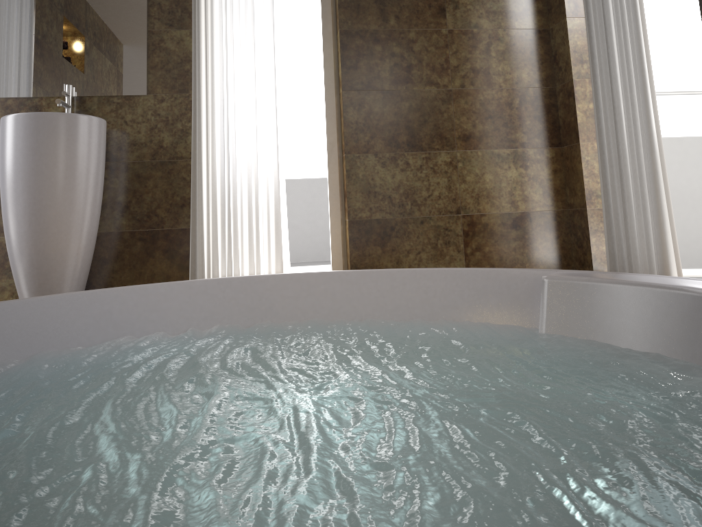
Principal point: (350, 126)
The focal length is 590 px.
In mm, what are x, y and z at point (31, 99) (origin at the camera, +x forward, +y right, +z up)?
(3083, -1664, 145)

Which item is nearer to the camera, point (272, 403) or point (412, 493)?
point (412, 493)

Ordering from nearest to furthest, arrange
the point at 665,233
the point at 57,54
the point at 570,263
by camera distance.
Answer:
the point at 665,233 → the point at 57,54 → the point at 570,263

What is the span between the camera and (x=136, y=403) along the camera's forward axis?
976 mm

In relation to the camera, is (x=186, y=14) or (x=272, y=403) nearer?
(x=272, y=403)

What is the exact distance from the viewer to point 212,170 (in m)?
3.10

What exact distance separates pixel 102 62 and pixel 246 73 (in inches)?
29.9

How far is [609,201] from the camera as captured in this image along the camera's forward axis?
2.88m

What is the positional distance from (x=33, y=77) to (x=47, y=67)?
83 millimetres

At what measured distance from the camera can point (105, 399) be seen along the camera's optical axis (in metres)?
1.02

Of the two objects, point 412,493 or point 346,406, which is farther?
point 346,406

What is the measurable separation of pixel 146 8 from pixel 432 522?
10.2 feet

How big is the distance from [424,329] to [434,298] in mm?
184

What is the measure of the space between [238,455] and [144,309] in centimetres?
96

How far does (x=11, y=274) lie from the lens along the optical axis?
2.94 metres

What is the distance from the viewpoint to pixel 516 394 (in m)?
0.94

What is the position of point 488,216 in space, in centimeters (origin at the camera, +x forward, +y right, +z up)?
(331, 77, -50)

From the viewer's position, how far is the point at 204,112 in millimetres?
3164

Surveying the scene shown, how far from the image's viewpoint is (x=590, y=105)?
3283 millimetres

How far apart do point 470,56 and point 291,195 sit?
2830 mm

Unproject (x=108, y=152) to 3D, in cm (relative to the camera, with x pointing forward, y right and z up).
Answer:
(309, -126, -13)

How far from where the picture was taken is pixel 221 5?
3252 mm

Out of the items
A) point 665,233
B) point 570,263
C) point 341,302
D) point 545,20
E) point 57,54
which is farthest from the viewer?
point 545,20
